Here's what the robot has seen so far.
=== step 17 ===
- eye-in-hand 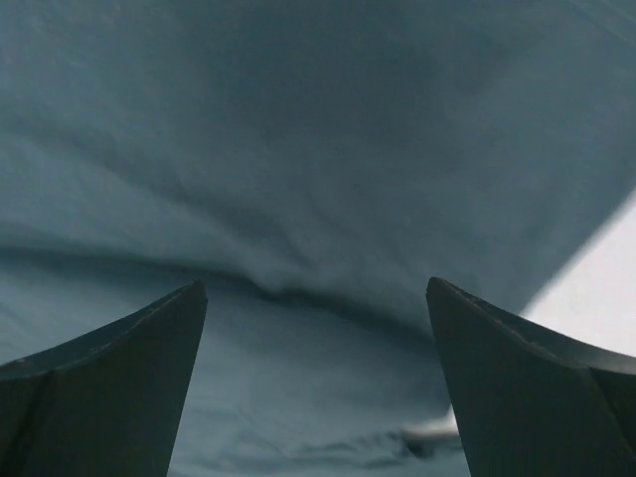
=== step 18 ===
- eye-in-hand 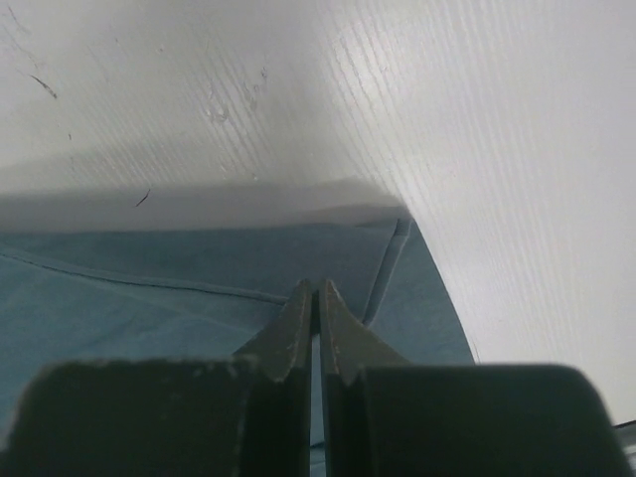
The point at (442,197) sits 225 millimetres from the camera.
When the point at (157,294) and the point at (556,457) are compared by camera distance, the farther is the point at (157,294).
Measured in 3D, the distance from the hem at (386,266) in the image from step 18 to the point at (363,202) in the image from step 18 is 41 millimetres.
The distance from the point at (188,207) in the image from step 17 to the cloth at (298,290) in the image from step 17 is 80 millimetres.
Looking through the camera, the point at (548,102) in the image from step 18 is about 204 millimetres away.
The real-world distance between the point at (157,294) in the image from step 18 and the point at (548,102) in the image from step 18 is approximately 250 millimetres.
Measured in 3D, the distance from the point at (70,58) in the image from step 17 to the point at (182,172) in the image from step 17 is 73 millimetres.
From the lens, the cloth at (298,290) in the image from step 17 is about 237 millimetres away.
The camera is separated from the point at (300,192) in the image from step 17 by 204 millimetres.
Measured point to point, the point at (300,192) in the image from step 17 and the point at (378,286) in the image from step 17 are 73 millimetres apart.
